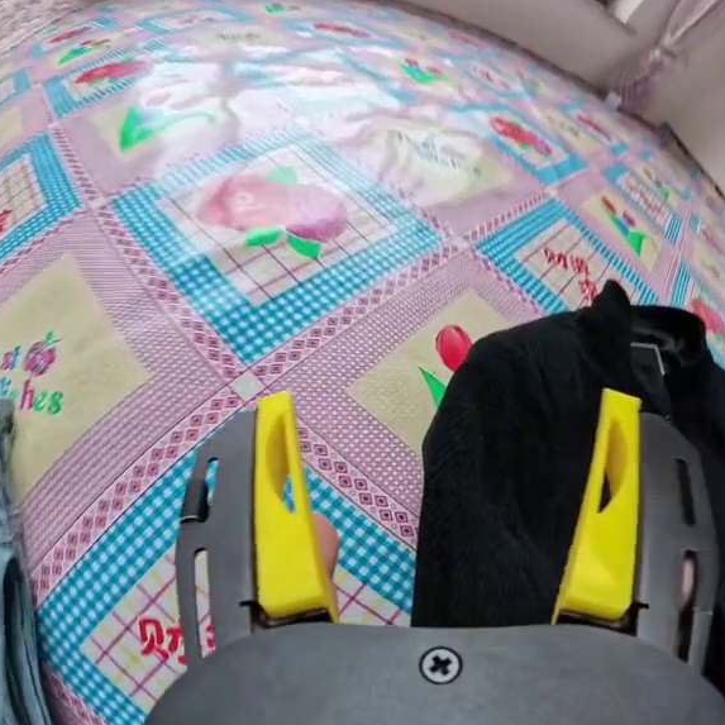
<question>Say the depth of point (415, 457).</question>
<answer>About 25.1 cm</answer>
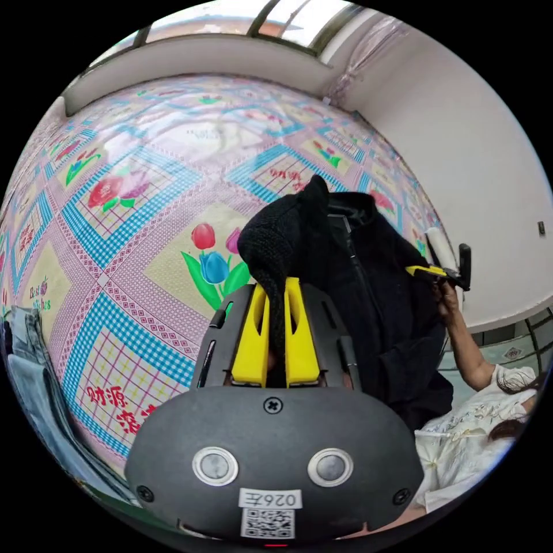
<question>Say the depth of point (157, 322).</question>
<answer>About 17.0 cm</answer>
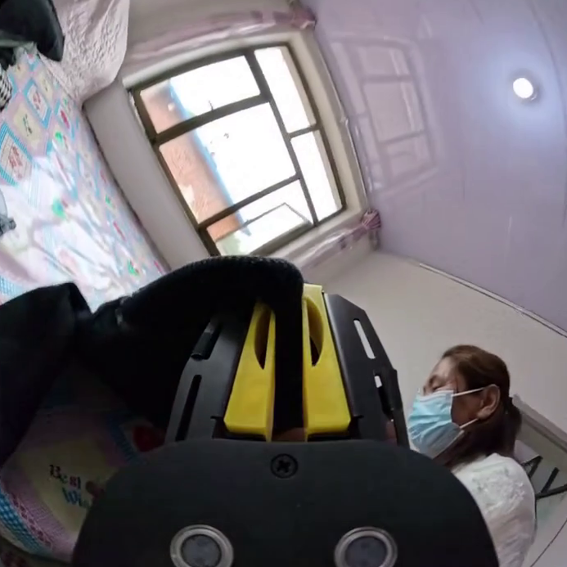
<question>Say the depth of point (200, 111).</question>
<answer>About 175.7 cm</answer>
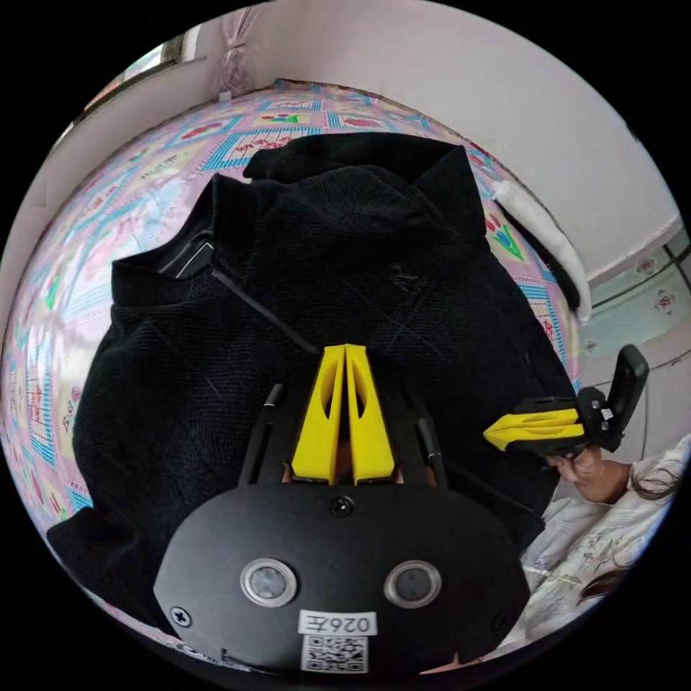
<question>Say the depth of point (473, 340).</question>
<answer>About 18.2 cm</answer>
